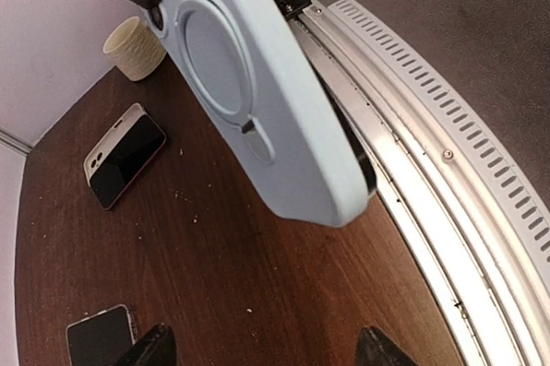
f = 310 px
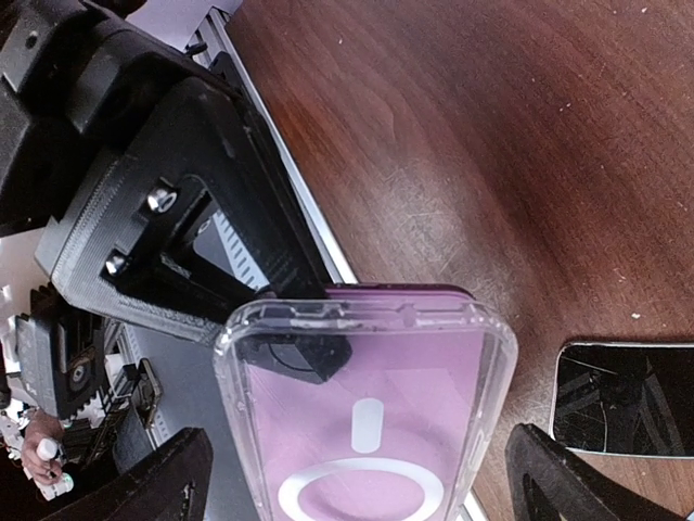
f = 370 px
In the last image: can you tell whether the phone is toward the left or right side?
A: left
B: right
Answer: B
